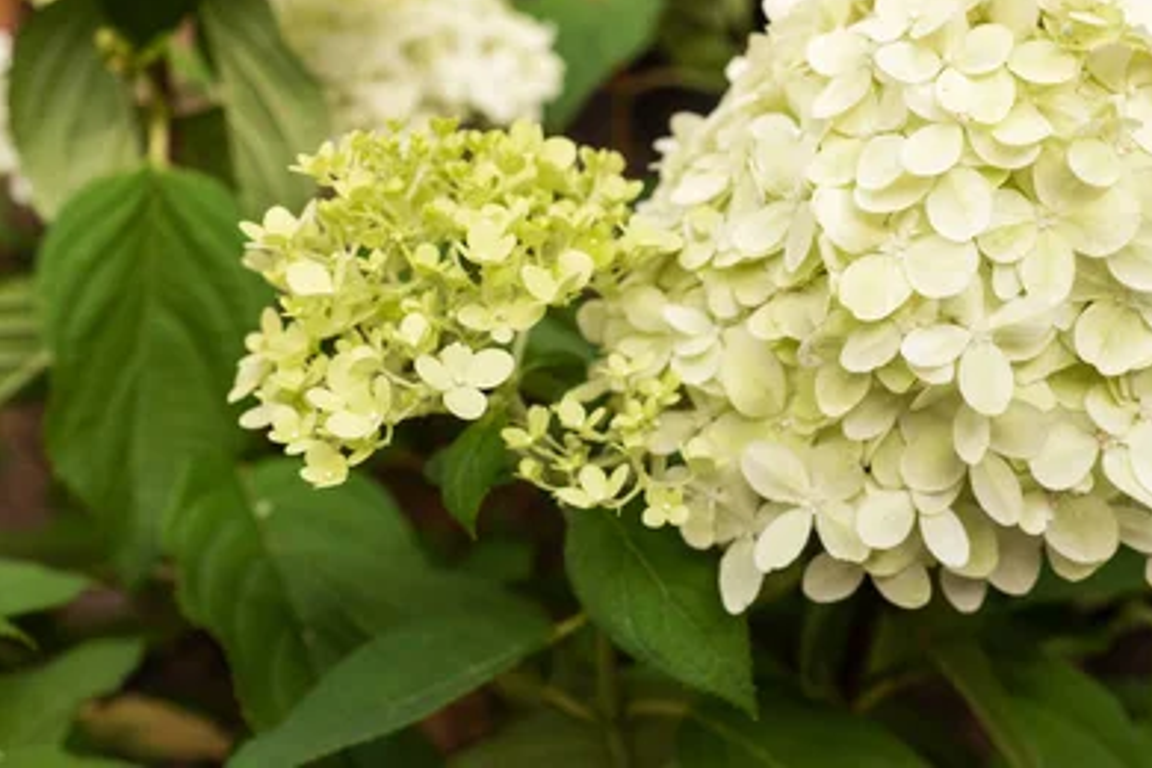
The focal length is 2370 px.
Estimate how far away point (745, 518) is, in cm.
53.2
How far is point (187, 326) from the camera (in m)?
0.637
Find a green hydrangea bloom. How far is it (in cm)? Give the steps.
Pixel: (420, 279)
Edges: (243, 417), (604, 152)
Span in the image = √((604 - 243)² + (417 - 152)²) = 448 px
True span ≈ 9.7 cm
Distance = focal length × true span / span in the image = 2370 × 9.7 / 448 = 51.3 cm
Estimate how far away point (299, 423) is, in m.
0.504
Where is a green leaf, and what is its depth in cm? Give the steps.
Pixel: (143, 344)
Edges: (125, 565), (158, 169)
Span in the image = √((158 - 125)² + (565 - 169)²) = 397 px
True span ≈ 10.6 cm
Distance = focal length × true span / span in the image = 2370 × 10.6 / 397 = 63.3 cm
